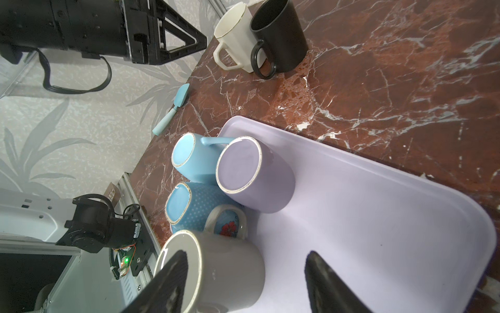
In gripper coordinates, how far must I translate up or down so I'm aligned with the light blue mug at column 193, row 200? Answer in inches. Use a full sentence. For the arm to point straight at the light blue mug at column 193, row 200, its up/down shift in the gripper's own frame is 2.3 inches down.
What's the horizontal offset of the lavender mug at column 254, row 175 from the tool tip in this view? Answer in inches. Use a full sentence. For the fingers to line up with the lavender mug at column 254, row 175, the hand should shift 0.6 inches right.
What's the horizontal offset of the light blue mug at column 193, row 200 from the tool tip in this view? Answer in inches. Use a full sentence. For the fingers to line up with the light blue mug at column 193, row 200, the hand should shift 2.4 inches left.
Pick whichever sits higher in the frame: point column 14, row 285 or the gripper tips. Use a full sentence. In the frame, the gripper tips appear higher than point column 14, row 285.
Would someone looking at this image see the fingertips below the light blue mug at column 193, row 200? Yes.
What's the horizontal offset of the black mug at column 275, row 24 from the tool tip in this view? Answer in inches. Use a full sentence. For the fingers to line up with the black mug at column 275, row 24, the hand should shift 2.3 inches right.
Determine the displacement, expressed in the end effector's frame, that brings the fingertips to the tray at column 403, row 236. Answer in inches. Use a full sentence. Using the gripper's own axes, the move from the fingertips to the tray at column 403, row 236 is 6.3 inches right, 2.2 inches down and 2.3 inches forward.
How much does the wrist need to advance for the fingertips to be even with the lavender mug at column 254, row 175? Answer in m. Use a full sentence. In the pointing direction, the distance still to close between the jaws and the lavender mug at column 254, row 175 is 0.109 metres.
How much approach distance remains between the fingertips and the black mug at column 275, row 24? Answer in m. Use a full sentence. The along-axis distance from the fingertips to the black mug at column 275, row 24 works out to 0.295 metres.
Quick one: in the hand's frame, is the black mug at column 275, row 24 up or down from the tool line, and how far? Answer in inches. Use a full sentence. For the arm to point straight at the black mug at column 275, row 24, its up/down shift in the gripper frame is 5.6 inches up.
